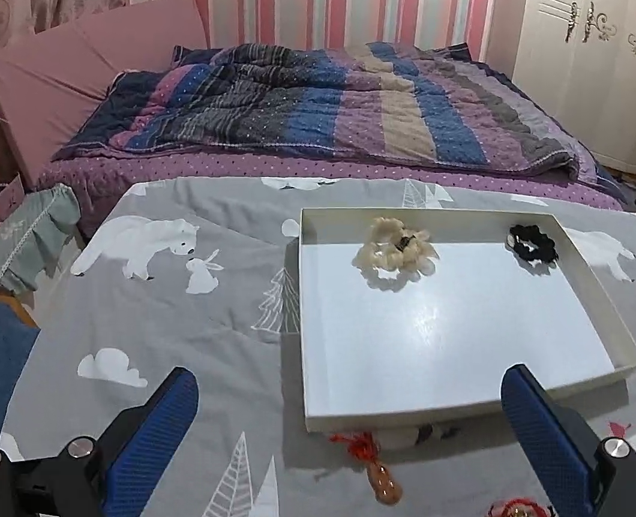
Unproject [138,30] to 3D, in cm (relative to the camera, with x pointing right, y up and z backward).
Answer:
(-106.2, 131.2, -165.7)

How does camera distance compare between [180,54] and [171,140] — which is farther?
[180,54]

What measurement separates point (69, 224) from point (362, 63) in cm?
169.1

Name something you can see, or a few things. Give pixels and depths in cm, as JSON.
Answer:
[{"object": "bedspread", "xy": [204, 341], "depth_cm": 31.7}, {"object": "shallow white tray", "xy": [468, 335], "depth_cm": 32.4}, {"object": "cream scrunchie", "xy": [396, 251], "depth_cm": 37.7}, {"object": "black scrunchie", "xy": [532, 243], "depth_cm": 40.8}]

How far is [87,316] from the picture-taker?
1.072ft

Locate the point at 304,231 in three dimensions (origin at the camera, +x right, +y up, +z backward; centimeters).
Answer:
(-1.5, 3.0, -41.7)

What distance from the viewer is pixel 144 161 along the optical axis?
44.73 inches

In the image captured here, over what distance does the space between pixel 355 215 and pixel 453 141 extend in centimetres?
87.3

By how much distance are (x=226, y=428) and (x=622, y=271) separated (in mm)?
520

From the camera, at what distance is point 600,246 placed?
0.42m

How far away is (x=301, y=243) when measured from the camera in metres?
0.40

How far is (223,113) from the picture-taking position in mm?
1307

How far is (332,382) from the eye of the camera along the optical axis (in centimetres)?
29.0

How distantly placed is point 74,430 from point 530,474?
0.38 metres

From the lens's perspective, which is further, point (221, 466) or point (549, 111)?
point (549, 111)

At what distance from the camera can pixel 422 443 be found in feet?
0.82

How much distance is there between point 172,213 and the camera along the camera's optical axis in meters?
0.46
